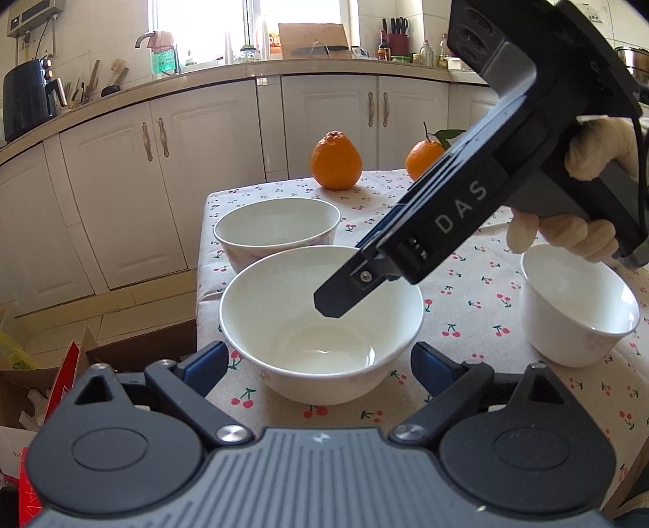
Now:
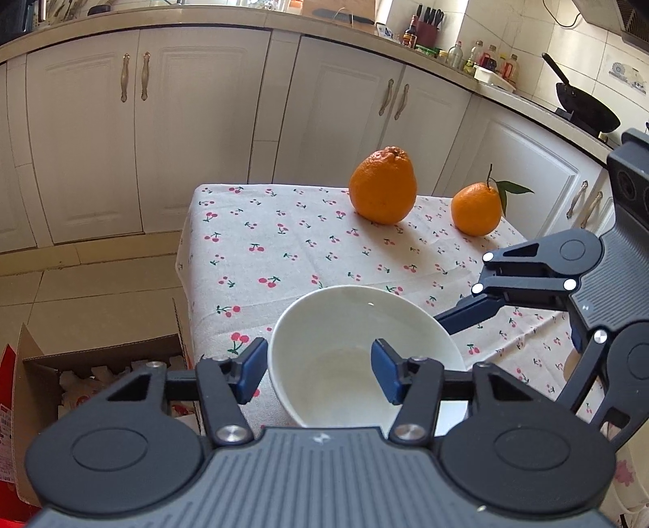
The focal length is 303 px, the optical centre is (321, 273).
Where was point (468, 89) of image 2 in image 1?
[442, 81]
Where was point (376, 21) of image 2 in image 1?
[350, 45]
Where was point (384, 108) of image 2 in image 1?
[372, 119]
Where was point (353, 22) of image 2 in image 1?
[329, 52]
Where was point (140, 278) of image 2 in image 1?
[190, 308]
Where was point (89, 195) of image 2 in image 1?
[136, 243]
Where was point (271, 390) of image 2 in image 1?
[234, 268]
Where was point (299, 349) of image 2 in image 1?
[240, 230]
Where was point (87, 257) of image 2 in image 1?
[141, 298]
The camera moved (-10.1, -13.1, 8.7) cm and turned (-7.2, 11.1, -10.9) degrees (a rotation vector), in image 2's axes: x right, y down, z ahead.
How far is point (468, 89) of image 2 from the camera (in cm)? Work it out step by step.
Match in image 1: (442, 81)
Lens distortion: too large to triangulate
Estimated depth ≈ 96.1 cm
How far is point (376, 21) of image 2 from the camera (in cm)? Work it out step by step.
Match in image 1: (350, 45)
Lens distortion: too large to triangulate
Estimated depth ≈ 105.2 cm
